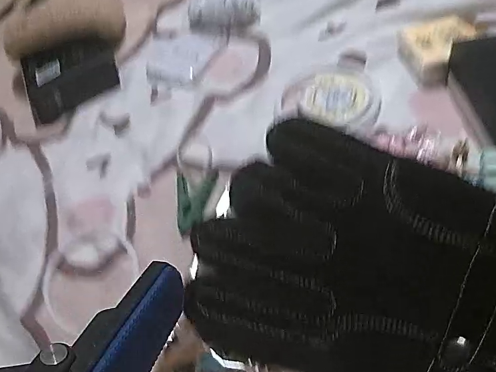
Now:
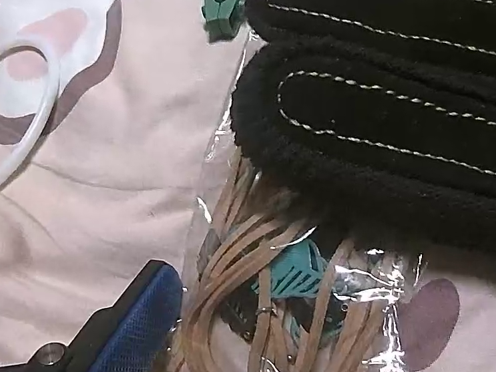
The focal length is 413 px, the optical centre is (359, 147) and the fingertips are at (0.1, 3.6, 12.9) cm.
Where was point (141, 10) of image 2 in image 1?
[147, 210]
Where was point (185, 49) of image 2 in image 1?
[171, 240]
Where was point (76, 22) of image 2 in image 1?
[108, 209]
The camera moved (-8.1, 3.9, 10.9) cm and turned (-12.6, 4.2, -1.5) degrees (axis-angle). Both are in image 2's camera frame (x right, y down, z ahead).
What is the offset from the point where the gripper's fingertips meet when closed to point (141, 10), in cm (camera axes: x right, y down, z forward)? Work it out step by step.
Same point in image 1: (147, 210)
Lens distortion: too large to triangulate
Estimated depth ≈ 14.9 cm
Right of the camera ≈ -9.1 cm
Down from the camera ≈ -5.8 cm
Offset = (right, down, depth) - fingertips = (-9.1, -5.8, 14.9) - (0.1, 3.6, 12.9) = (-9.2, -9.4, 2.0) cm
If I closed now, would that point be between the fingertips? no
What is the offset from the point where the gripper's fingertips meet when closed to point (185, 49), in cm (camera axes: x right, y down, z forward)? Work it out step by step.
Same point in image 1: (171, 240)
Lens distortion: too large to triangulate
Estimated depth ≈ 13.6 cm
Right of the camera ≈ -6.2 cm
Down from the camera ≈ -3.5 cm
Offset = (right, down, depth) - fingertips = (-6.2, -3.5, 13.6) - (0.1, 3.6, 12.9) = (-6.3, -7.1, 0.7) cm
If I closed now, would that point be between the fingertips? no
